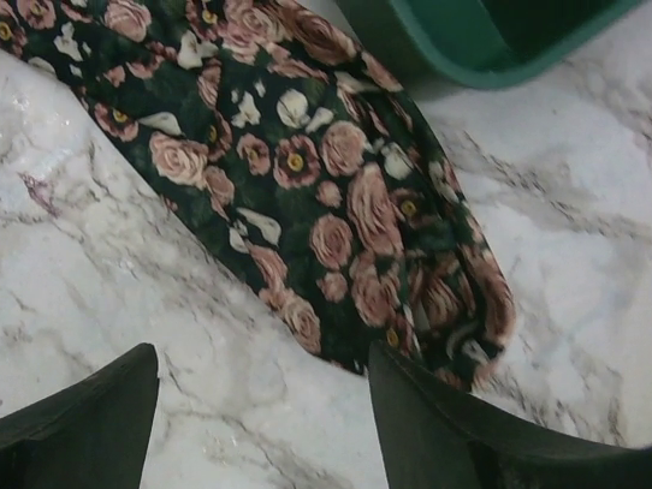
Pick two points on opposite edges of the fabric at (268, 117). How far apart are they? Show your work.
Actual size: about 11.2 cm
Edges: (178, 217), (344, 34)
Size in the image = sqrt((344 - 178)^2 + (217 - 34)^2) = 247 px
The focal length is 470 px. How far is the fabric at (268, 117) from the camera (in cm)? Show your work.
Depth = focal length * actual size / size in the image = 470 * 11.2 / 247 = 21.3 cm
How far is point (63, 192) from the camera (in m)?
0.239
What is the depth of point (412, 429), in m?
0.101
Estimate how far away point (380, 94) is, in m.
0.200
